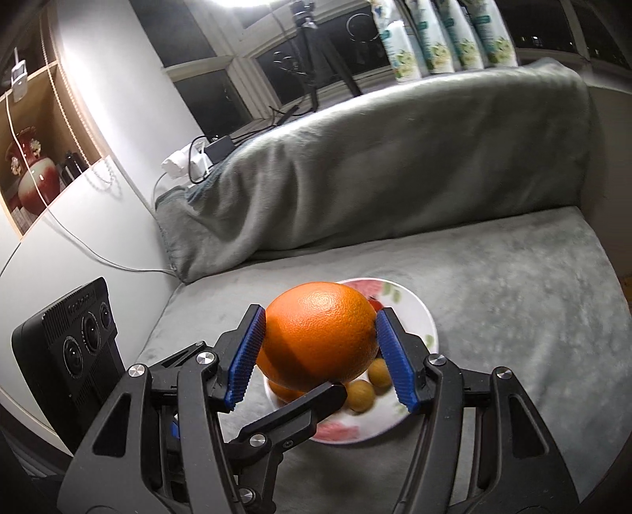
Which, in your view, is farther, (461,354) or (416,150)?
(416,150)

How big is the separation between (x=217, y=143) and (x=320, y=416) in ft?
1.622

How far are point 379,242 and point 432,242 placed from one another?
81mm

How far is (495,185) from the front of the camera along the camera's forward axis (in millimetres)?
241

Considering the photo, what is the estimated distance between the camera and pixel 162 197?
18.28 inches

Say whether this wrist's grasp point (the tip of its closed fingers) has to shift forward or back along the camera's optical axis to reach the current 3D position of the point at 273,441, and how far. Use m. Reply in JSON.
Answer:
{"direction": "back", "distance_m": 0.053}

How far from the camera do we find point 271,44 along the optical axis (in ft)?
2.489

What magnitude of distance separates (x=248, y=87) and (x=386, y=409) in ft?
3.915

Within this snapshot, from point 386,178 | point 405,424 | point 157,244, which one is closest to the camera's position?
point 405,424

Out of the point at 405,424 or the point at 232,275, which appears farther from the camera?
the point at 232,275

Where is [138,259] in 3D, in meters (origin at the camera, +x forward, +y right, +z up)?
(0.473, -0.435, -0.024)

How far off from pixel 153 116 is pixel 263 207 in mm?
519

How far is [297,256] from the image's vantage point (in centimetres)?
42.1

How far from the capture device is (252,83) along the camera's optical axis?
2.913ft

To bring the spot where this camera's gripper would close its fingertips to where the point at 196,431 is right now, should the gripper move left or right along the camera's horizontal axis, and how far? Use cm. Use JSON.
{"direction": "left", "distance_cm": 3.3}

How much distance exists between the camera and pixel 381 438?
158 mm

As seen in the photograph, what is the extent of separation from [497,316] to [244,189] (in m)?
0.385

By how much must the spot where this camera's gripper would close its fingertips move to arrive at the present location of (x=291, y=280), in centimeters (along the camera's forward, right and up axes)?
(25.1, -4.3, -1.1)

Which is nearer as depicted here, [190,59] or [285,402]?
[285,402]

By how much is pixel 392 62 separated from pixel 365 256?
0.354 m

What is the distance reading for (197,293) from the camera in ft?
1.599

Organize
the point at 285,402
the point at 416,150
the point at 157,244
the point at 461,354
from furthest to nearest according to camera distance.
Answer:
1. the point at 157,244
2. the point at 416,150
3. the point at 285,402
4. the point at 461,354

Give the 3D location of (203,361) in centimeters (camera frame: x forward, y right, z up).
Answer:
(7.4, -4.1, -4.0)

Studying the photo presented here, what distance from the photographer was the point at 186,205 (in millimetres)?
421

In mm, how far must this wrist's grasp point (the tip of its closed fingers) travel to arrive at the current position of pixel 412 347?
58

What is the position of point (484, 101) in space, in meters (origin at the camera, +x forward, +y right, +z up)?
(0.182, 0.182, 0.162)

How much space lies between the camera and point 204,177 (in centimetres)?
38.4
